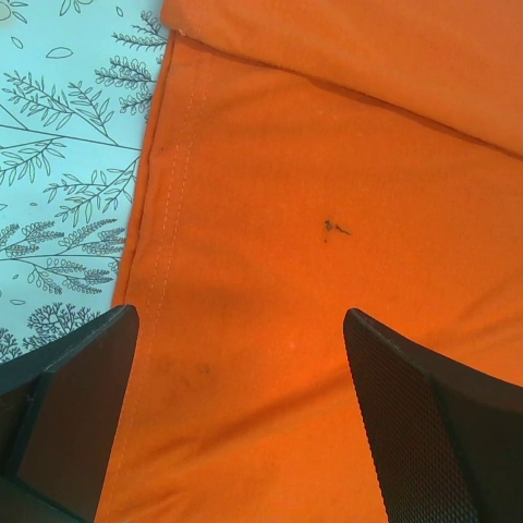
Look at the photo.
Suppose the picture is shown in a mirror. Does the cloth at 23,114 then appear on the right?
[A] no
[B] yes
=> B
Ignoring the half of the frame that the part of the cloth at 23,114 is in, which half remains to look at, left or right?
[A] right
[B] left
=> A
Does the right side of the frame lie nearer to the orange fabric at 469,251 than the left side does?
[A] yes
[B] no
=> A
